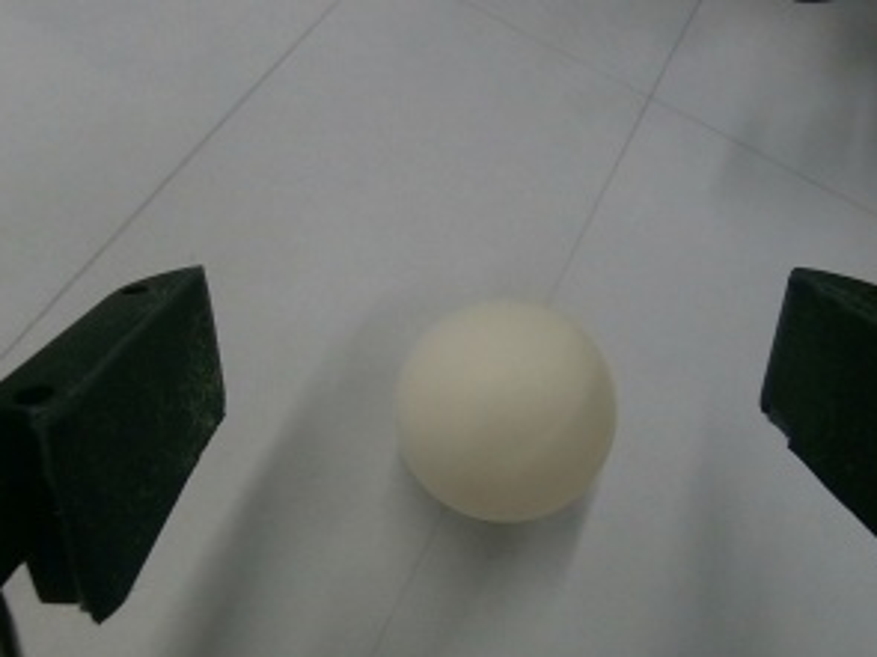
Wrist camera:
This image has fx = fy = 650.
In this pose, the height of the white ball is 38 mm.
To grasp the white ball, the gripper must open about 37 mm.
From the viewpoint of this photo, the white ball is 102 mm away.
